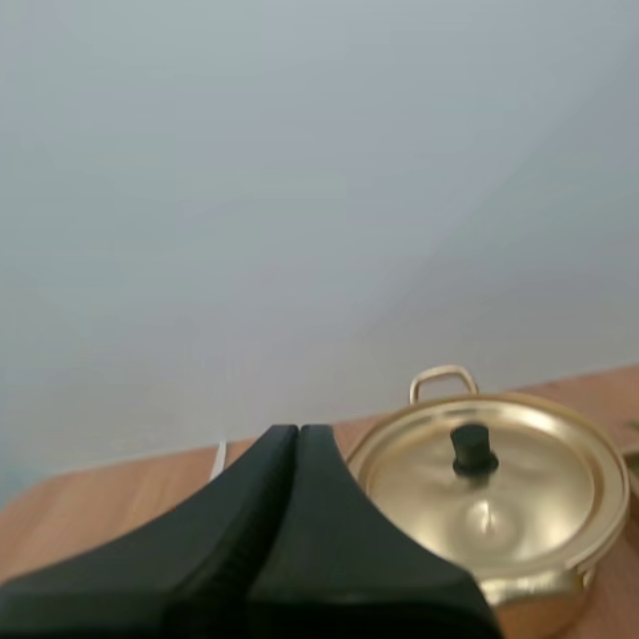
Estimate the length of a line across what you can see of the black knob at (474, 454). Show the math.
Physical size ≈ 3.1 cm
Edge pixels: (472, 423), (477, 476)
Apparent size = √((477 - 472)² + (476 - 423)²) = 53 px
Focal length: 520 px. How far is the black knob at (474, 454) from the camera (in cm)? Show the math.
Distance = focal length · physical size / apparent size = 520 · 3.1 / 53 = 30.4 cm
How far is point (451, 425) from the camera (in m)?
0.369
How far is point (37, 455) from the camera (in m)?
0.524
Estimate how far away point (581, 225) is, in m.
0.465
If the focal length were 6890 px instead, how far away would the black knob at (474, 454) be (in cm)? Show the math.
Distance = focal length · physical size / apparent size = 6890 · 3.1 / 53 = 403.0 cm
